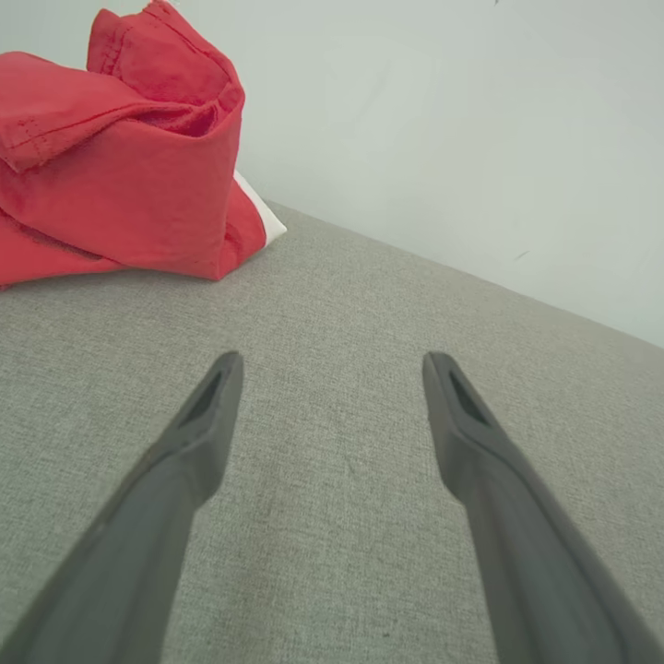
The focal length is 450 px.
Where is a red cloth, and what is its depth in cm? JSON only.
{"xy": [66, 176], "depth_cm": 21.8}
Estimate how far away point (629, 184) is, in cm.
54.2
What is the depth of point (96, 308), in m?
0.243
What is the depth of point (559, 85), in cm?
48.7
